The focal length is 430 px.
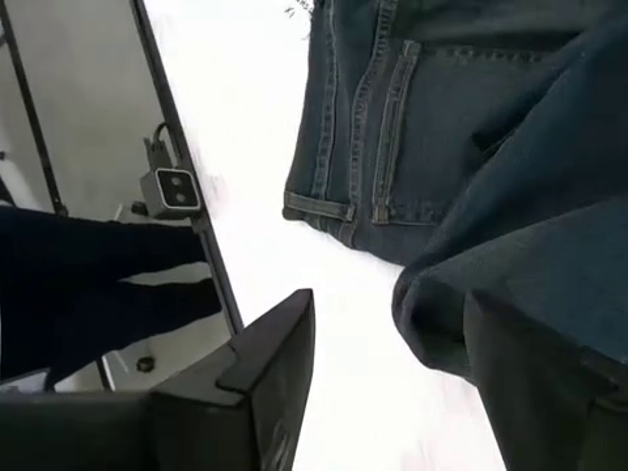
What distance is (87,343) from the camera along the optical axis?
2.872 ft

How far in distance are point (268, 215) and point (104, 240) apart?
68.1cm

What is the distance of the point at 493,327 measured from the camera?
0.082 meters

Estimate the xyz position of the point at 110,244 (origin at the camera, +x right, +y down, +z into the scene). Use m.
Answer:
(-0.448, 0.019, 0.971)

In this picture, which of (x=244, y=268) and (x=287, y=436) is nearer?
(x=287, y=436)

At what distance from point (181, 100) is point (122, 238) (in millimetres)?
618

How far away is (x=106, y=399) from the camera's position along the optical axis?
3.6 cm

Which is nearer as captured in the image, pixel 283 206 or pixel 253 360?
pixel 253 360

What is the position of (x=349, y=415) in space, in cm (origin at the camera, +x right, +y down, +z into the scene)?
(3.3, 16.2, 37.8)

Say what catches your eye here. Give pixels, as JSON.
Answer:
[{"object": "bunched trouser leg", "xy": [432, 329]}]

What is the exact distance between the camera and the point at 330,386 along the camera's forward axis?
38.8cm

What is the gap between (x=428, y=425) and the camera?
34.0 cm

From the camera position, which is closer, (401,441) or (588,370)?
(588,370)

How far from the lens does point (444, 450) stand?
1.097 feet

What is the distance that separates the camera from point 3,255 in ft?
2.522

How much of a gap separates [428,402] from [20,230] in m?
0.797

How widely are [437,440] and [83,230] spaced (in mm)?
856

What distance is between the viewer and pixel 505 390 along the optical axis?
0.078 meters
